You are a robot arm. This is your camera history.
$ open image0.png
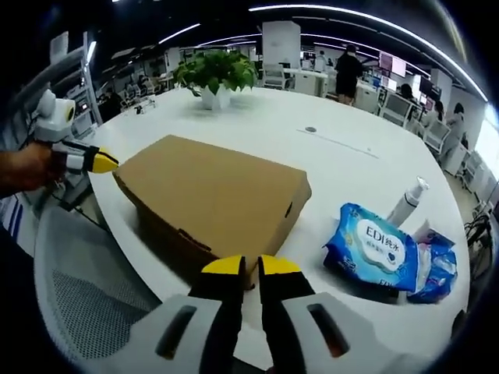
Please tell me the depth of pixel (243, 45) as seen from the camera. 445.1 cm
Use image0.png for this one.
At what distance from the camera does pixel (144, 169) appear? 22.2 cm
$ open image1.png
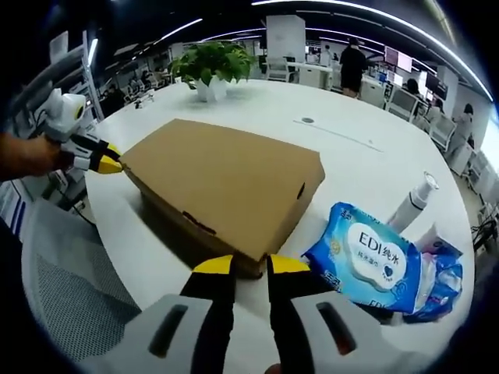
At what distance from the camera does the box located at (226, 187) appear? 15.7 cm
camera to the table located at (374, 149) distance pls 35.5 cm
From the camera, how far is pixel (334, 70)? 206.0 cm
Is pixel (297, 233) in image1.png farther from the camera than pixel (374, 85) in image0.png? no
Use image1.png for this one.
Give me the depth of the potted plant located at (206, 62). 50.0 cm
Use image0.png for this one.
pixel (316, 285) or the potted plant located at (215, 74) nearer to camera pixel (316, 285)
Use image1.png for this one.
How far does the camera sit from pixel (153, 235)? 22.0 cm
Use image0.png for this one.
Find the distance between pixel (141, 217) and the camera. 27.2 cm
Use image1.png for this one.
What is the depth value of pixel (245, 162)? 18.1 cm
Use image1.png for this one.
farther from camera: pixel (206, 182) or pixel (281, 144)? pixel (281, 144)
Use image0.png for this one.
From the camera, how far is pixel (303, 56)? 400.5 cm
